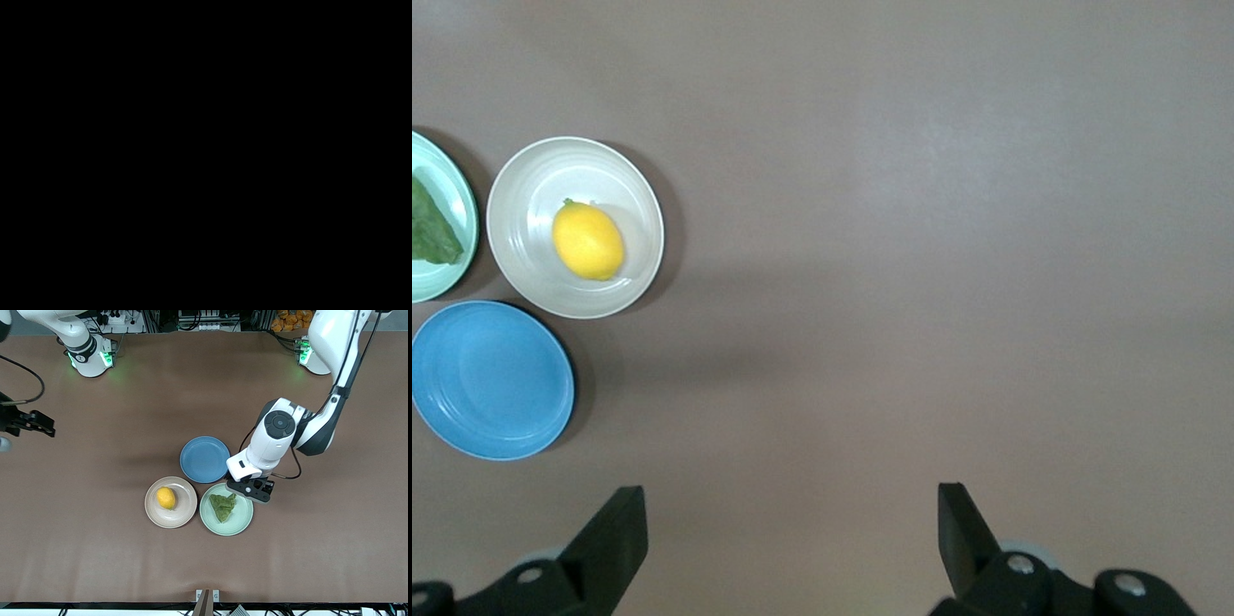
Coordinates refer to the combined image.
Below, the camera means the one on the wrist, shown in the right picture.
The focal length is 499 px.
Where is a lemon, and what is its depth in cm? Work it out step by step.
Position in the image: (587, 241)
Edge pixels: (565, 262), (610, 218)
Span in the image = √((610 − 565)² + (262 − 218)²) = 63 px
Physical span ≈ 6.5 cm
Distance from the camera = focal length × physical span / span in the image = 499 × 6.5 / 63 = 51.5 cm
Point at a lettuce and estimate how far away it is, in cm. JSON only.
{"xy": [431, 230], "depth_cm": 54.7}
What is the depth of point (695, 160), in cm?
54.7
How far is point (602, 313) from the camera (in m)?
0.560
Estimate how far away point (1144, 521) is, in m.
0.606
